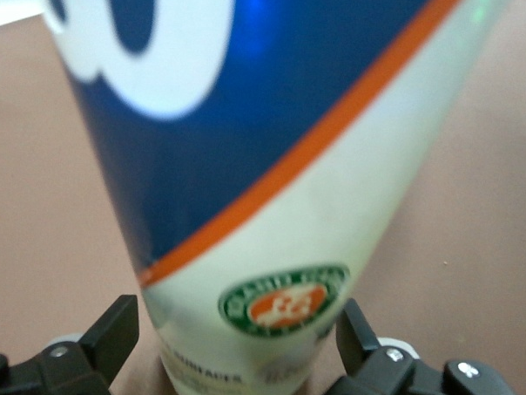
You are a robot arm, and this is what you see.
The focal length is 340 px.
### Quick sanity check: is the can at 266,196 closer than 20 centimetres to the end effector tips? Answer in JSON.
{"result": true}

